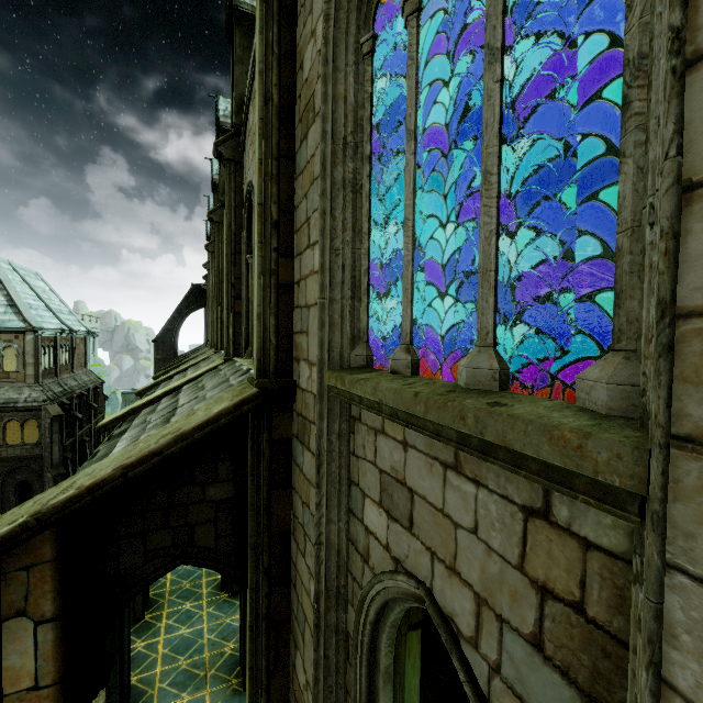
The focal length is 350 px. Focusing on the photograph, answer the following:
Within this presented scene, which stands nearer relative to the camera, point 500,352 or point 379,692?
point 500,352

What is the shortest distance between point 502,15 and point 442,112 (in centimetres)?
296

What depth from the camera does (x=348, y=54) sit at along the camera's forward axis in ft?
12.6

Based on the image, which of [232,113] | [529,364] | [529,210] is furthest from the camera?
[529,364]

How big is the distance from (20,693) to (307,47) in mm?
8105

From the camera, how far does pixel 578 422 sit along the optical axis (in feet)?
4.75

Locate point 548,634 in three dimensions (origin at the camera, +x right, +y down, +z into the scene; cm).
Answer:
(97, 139, 173)

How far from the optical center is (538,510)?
70.9 inches

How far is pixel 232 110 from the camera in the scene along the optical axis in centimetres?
1068

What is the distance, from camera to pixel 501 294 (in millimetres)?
2197

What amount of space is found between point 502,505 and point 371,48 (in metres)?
4.40

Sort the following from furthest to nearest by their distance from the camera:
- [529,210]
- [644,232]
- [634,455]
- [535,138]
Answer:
[529,210], [535,138], [644,232], [634,455]

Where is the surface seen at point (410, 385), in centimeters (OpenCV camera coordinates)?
(43, 25, 259)

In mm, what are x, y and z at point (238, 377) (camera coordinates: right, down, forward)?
(-2090, 479, 6523)

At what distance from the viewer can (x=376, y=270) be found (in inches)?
158

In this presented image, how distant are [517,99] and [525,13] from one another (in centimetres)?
1113

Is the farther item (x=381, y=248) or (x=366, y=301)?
(x=381, y=248)

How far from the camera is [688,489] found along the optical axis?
99 centimetres

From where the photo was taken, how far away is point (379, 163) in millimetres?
3977

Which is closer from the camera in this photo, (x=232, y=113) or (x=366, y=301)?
(x=366, y=301)

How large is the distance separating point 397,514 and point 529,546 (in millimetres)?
1383

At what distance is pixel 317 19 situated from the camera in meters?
4.02

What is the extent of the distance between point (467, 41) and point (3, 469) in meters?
34.9
